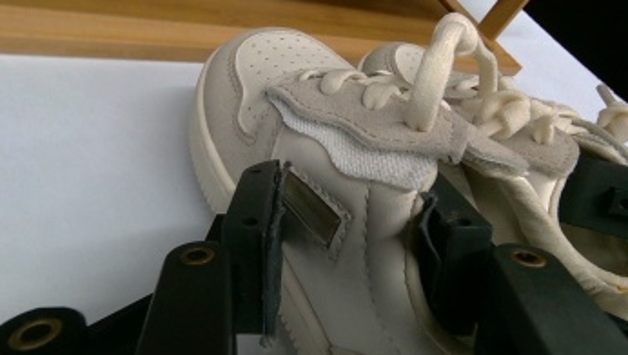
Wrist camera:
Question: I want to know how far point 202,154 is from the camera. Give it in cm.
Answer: 13.0

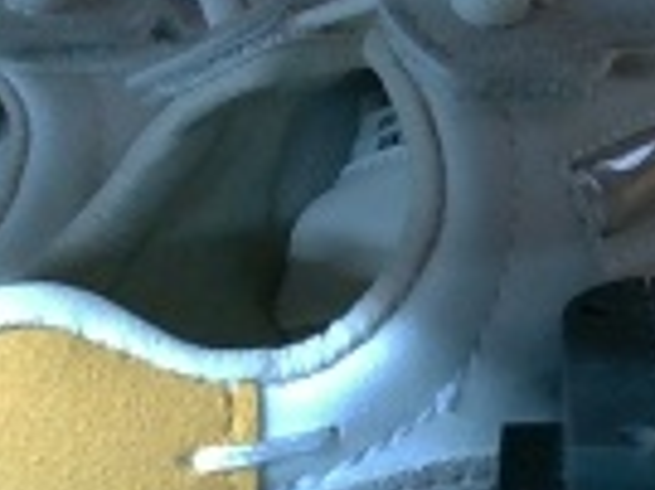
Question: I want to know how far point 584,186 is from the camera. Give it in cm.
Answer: 10.8

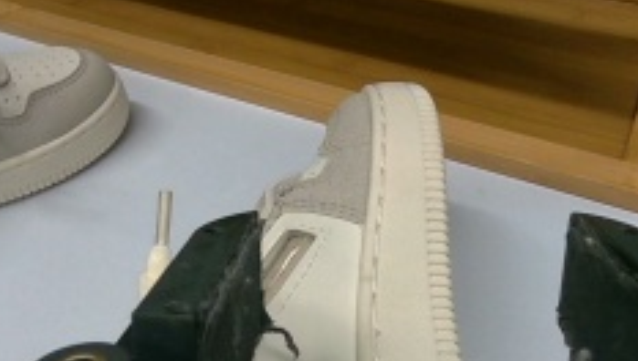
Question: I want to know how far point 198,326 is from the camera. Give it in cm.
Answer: 6.8

